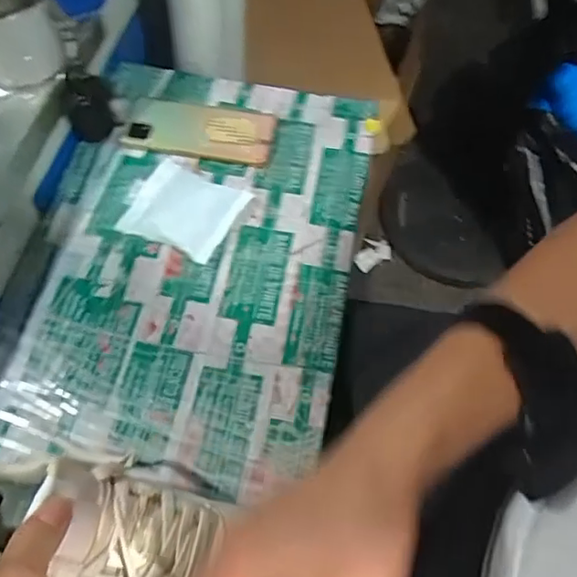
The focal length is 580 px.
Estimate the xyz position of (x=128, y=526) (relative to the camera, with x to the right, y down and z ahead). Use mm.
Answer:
(-99, 146, 358)

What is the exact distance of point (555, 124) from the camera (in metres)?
1.210

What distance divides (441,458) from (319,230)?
0.349 meters

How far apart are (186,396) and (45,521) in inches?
7.40

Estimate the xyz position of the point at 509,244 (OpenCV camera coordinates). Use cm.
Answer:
(52.9, -10.6, 139.0)

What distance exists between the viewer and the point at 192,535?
0.384m

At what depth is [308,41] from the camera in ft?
4.466

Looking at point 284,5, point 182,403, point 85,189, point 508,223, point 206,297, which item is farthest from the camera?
point 508,223

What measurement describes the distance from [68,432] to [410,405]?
1.033ft

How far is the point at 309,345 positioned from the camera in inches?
20.98

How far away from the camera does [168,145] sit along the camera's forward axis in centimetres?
64.2

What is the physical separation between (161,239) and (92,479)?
0.913 feet

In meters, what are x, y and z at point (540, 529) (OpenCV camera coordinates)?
(0.142, 0.137, 0.329)

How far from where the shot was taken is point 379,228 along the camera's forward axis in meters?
1.432

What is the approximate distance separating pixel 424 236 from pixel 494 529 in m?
1.113

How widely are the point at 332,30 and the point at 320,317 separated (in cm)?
100.3

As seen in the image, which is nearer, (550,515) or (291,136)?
(550,515)

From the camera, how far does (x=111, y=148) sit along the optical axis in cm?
64.4

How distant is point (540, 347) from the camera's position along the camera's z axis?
1.087 feet

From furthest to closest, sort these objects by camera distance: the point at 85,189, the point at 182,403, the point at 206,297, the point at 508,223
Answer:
the point at 508,223 → the point at 85,189 → the point at 206,297 → the point at 182,403

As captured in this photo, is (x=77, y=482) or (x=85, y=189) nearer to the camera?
(x=77, y=482)

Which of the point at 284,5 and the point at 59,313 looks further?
the point at 284,5

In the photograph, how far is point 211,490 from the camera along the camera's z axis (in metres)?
0.466
